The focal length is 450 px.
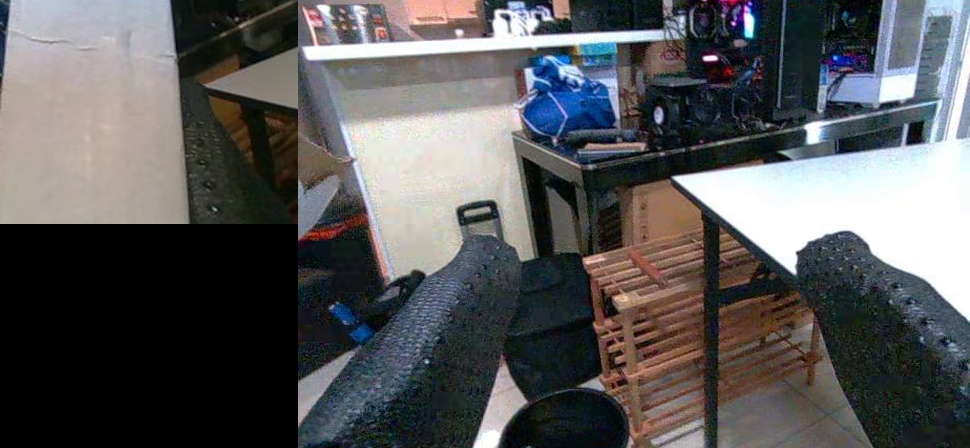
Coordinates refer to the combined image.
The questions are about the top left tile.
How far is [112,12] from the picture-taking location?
6.3cm

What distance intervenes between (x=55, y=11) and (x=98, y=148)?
0.066 feet

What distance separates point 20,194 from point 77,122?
0.014 m

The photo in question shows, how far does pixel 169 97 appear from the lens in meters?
0.062

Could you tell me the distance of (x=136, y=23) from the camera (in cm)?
6.3

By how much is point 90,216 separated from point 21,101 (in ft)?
0.063

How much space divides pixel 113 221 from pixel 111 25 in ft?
0.091

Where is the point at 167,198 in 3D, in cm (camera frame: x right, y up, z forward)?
(0.3, -1.2, 6.5)

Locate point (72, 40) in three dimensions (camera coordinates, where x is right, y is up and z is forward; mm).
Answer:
(-11, 10, 62)

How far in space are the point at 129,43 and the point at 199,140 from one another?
2.0cm

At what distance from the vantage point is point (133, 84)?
0.062m

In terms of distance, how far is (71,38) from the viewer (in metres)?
0.062

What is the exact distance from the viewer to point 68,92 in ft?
0.201

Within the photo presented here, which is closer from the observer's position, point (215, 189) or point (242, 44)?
point (215, 189)

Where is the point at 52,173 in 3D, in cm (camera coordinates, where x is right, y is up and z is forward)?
(-1.4, -0.9, 6.5)

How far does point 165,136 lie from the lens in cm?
6.3

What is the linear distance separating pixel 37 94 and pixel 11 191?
0.049 ft

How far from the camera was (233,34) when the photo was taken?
117.8cm

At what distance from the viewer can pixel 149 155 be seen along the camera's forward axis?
2.50 inches

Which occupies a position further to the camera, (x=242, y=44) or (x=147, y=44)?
(x=242, y=44)
